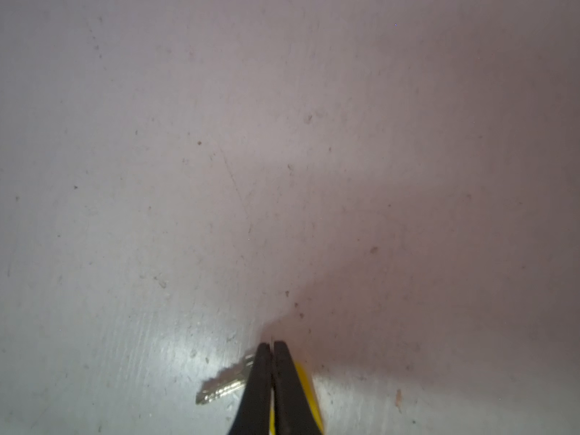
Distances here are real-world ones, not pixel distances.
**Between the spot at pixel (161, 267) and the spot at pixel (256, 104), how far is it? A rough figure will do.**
0.09 metres

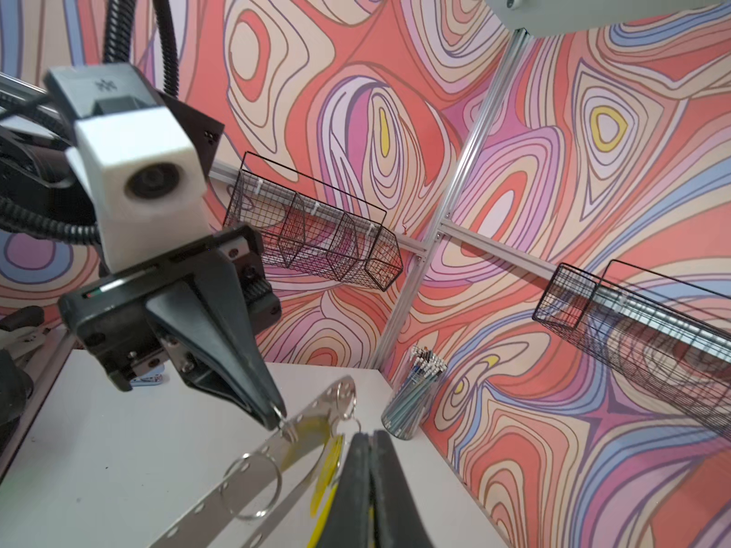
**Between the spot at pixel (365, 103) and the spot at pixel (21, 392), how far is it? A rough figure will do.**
0.70 metres

